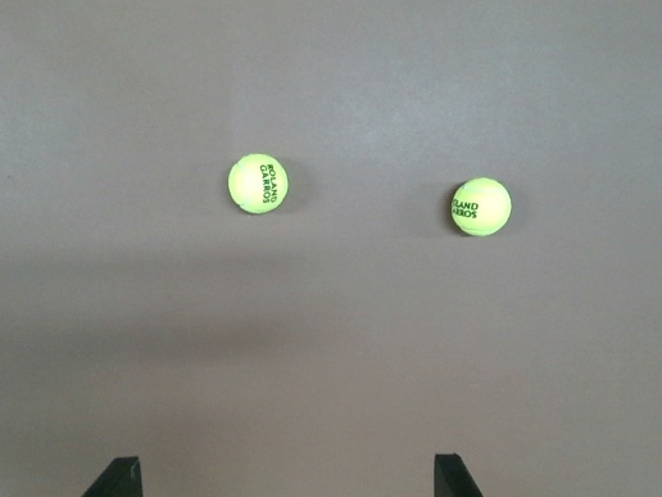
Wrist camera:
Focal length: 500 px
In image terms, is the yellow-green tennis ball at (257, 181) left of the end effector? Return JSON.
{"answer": true}
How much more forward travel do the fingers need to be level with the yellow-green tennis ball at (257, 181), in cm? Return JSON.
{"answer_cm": 42}
